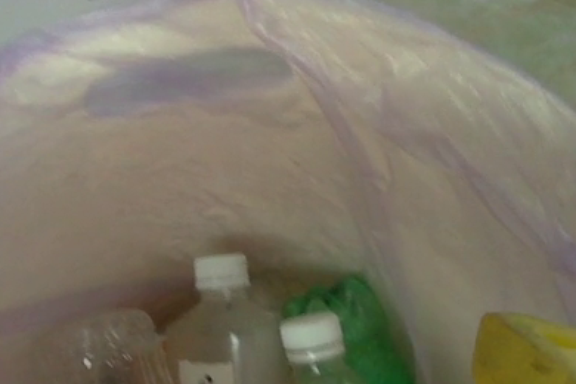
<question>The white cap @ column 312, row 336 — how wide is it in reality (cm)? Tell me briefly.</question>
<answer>Best guess: 3.2 centimeters.</answer>
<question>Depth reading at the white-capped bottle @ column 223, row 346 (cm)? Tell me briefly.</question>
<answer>Depth: 30.5 centimeters.</answer>
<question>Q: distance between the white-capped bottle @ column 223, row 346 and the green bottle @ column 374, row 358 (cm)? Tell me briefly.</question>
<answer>It comes to 9.6 centimeters.</answer>
